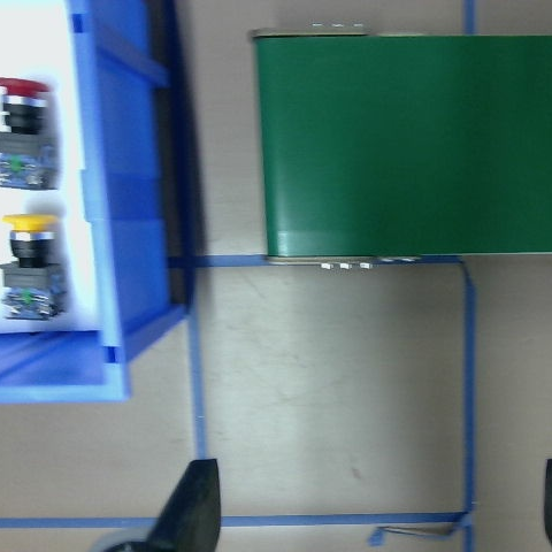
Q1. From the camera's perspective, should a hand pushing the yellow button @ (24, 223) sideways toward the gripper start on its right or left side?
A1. left

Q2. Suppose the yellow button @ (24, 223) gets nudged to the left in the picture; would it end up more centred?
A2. no

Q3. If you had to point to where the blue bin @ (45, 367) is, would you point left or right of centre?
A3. left

